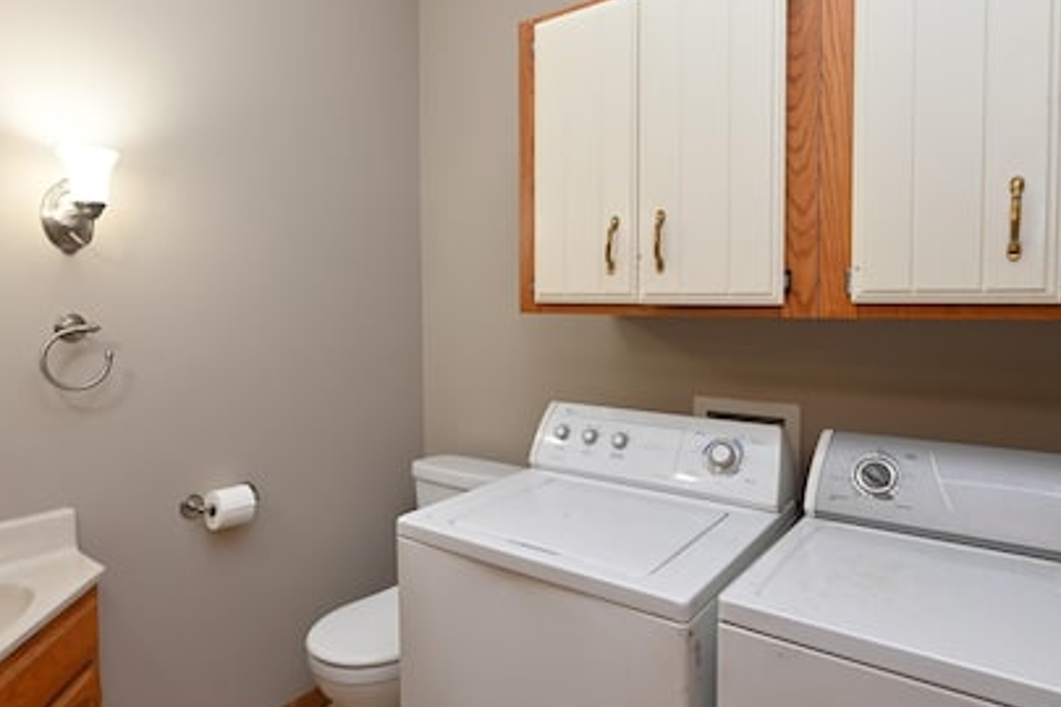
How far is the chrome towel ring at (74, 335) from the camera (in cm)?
166.5
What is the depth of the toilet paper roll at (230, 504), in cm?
192.9
